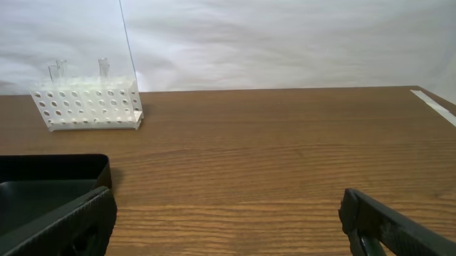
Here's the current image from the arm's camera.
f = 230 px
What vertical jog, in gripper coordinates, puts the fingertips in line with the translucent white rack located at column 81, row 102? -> Down by 0.089 m.
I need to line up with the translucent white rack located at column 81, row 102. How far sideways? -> Left by 0.283 m.
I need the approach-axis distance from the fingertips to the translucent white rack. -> 0.336 m.
